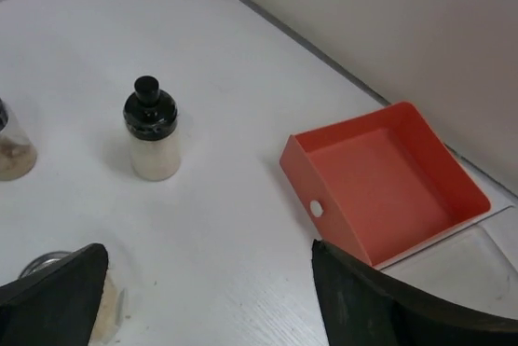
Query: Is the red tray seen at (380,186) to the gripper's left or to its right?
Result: Should be right.
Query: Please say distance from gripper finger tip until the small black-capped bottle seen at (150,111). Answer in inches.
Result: 10.6 in.
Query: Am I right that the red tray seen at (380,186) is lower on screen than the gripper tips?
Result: No.
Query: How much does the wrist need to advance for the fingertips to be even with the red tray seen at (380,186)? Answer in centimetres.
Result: 26.1 cm from the fingertips.
